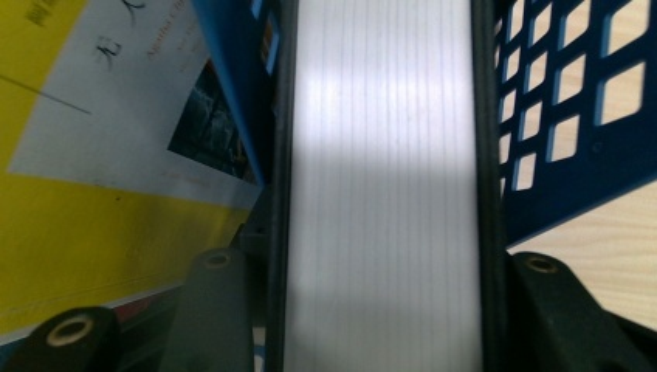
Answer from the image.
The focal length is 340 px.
* **point <137, 126> distance to camera:** 3.9 inches
* **viewer distance to point <87, 33>:** 2.9 inches
* **point <76, 278> camera distance:** 3.7 inches
